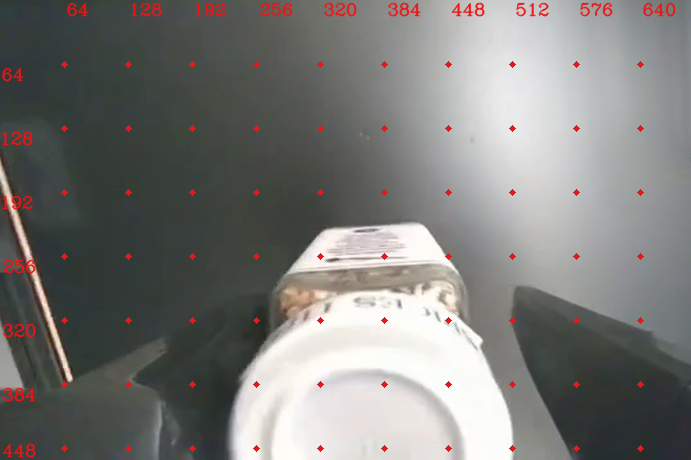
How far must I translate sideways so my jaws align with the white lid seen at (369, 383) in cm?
0.8 cm to the left, approximately.
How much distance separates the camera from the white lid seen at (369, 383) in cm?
6.1 cm or so.
